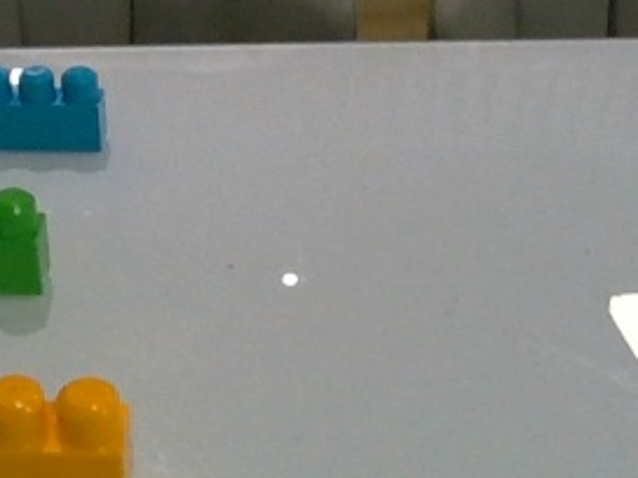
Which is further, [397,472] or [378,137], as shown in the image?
[378,137]

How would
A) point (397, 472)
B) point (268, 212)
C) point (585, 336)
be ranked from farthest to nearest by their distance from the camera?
1. point (268, 212)
2. point (585, 336)
3. point (397, 472)

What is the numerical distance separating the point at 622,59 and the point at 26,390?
686 mm

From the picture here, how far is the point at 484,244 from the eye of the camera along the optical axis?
612 millimetres

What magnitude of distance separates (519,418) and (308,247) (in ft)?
0.568

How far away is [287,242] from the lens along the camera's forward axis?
597 mm

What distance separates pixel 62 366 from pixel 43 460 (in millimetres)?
106

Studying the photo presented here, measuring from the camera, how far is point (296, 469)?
43.9 cm

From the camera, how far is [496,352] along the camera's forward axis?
523 millimetres

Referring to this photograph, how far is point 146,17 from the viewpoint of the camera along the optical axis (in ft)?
3.322

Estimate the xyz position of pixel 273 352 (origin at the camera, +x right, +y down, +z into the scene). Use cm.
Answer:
(-2.6, 6.0, 50.5)

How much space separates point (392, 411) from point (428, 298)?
9.8 centimetres

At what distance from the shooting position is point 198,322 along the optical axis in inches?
20.56

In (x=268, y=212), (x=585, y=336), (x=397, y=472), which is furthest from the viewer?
(x=268, y=212)

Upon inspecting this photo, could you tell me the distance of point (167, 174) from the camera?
0.658 metres

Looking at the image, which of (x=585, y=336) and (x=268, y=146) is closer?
(x=585, y=336)

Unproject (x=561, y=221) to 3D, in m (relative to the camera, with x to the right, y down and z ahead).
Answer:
(0.156, -0.012, 0.644)

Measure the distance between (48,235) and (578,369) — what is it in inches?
12.56

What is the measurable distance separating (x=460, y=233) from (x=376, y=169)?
0.093m

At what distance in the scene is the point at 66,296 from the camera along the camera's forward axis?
530mm

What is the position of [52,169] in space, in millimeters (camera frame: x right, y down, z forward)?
(-191, -49, 653)

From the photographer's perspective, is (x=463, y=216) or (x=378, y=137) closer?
(x=463, y=216)

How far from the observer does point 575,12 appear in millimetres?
1093
